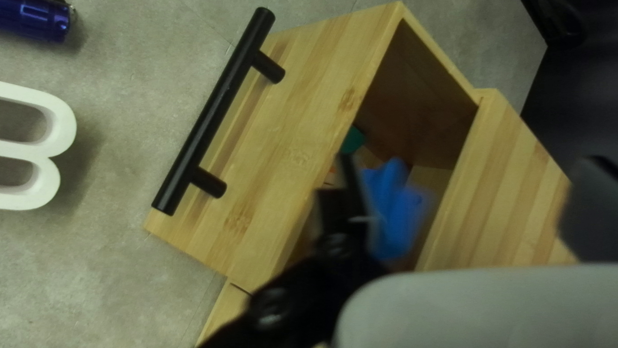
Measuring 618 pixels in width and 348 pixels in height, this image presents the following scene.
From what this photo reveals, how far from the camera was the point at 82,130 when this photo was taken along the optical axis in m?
0.278

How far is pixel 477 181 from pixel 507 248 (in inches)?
2.24

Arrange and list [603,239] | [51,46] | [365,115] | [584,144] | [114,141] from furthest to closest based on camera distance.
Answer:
[584,144], [365,115], [114,141], [51,46], [603,239]

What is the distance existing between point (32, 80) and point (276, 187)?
16.5 cm

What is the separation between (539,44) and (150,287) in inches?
23.09

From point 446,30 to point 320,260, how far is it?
458mm

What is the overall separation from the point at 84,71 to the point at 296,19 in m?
0.176

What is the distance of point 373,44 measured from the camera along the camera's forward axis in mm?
222

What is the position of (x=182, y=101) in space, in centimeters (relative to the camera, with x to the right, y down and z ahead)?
(-9.1, -5.2, 31.9)

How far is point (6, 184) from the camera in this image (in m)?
0.254

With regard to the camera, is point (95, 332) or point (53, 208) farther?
point (95, 332)

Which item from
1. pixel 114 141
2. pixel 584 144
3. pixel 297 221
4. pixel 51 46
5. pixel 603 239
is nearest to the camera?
pixel 603 239

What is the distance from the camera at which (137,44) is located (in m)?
0.294

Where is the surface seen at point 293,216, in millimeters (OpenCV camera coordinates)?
(-7, 19, 202)

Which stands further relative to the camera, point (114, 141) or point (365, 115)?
point (365, 115)

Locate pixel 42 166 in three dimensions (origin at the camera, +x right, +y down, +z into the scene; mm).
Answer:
(-142, -4, 232)

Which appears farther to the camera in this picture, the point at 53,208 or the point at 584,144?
the point at 584,144

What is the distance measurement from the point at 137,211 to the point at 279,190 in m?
0.139

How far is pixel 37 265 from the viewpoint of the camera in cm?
27.0

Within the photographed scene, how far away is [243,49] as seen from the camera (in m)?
0.250

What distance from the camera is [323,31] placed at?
0.853 ft

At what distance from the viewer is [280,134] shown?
0.238 m

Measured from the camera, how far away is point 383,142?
15.17 inches
